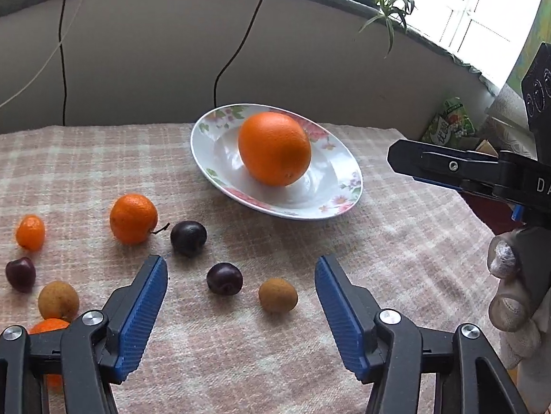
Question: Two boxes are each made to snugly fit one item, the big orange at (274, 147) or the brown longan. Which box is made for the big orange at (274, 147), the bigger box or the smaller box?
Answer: the bigger box

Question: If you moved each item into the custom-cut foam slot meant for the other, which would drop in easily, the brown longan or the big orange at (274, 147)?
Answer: the brown longan

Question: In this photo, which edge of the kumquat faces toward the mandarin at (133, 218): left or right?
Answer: right

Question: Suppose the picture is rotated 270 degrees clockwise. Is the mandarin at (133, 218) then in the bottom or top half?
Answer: bottom

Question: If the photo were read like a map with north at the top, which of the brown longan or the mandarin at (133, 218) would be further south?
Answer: the brown longan

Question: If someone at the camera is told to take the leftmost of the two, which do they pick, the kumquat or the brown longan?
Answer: the kumquat

